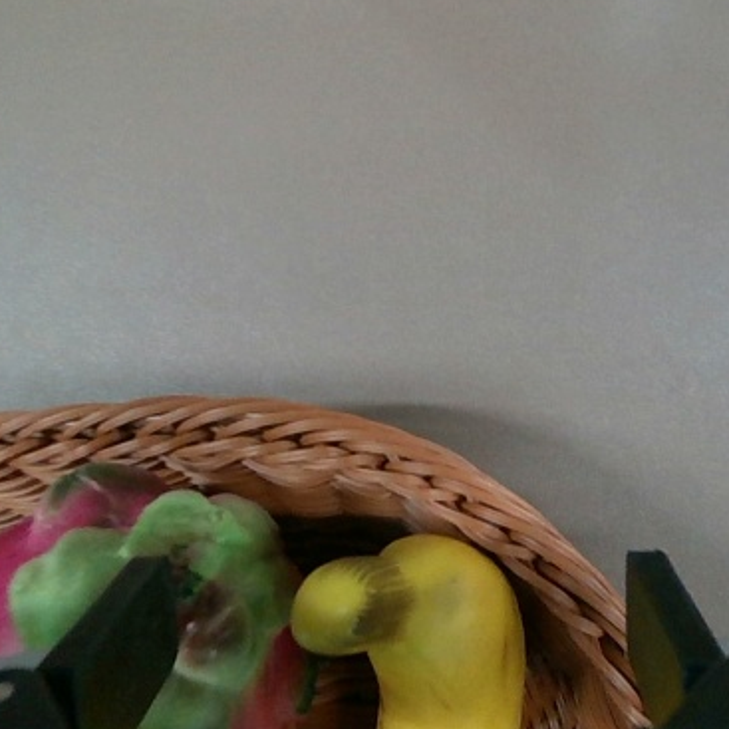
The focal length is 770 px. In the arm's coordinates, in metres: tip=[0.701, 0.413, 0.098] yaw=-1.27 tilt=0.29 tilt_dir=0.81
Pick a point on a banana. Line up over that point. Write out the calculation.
Banana: at (428, 604)
Where the gripper would land: (422, 544)
Error right in the picture ~ 0.002 m
Error up in the picture ~ -0.013 m
Picture right, in the arm's axes = (cos(yaw), sin(yaw)) = (cos(-1.27), sin(-1.27)) = (0.296, -0.955)
Picture up, in the arm's axes = (-sin(yaw), cos(yaw)) = (0.955, 0.296)
Move = error right * picture right + error up * picture up = 0.002 * (0.296, -0.955) + (-0.013) * (0.955, 0.296) = (-0.012, -0.006) m
Goal = tip + move = (0.701, 0.413) + (-0.012, -0.006) = (0.689, 0.407) m
Distance to move = sqrt((-0.012)**2 + (-0.006)**2) = 0.013 m
Lined up before moving (within 0.02 m)? 0.013 < 0.02, so yes
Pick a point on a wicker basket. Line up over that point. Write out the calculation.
Wicker basket: at (348, 483)
Where the gripper would land: (422, 544)
Error right in the picture ~ -0.021 m
Error up in the picture ~ 0.014 m
Picture right, in the arm's axes = (cos(yaw), sin(yaw)) = (cos(-1.27), sin(-1.27)) = (0.296, -0.955)
Picture up, in the arm's axes = (-sin(yaw), cos(yaw)) = (0.955, 0.296)
Move = error right * picture right + error up * picture up = -0.021 * (0.296, -0.955) + 0.014 * (0.955, 0.296) = (0.007, 0.024) m
Goal = tip + move = (0.701, 0.413) + (0.007, 0.024) = (0.708, 0.437) m
Distance to move = sqrt(0.007**2 + 0.024**2) = 0.025 m
Lined up before moving (within 0.02 m)? 0.025 >= 0.02, so no
